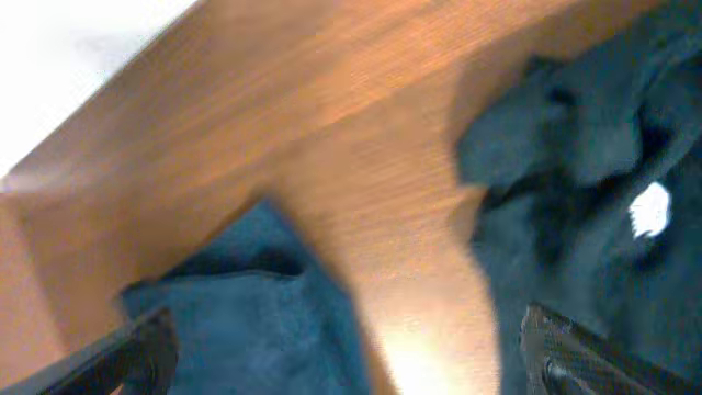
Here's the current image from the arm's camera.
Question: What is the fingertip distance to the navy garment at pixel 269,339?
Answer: 22.2 cm

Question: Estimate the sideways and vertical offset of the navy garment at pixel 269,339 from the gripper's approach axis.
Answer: left 6.7 cm / down 16.0 cm

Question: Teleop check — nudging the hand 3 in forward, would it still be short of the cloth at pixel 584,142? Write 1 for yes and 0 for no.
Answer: 1

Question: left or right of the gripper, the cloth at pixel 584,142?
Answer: right

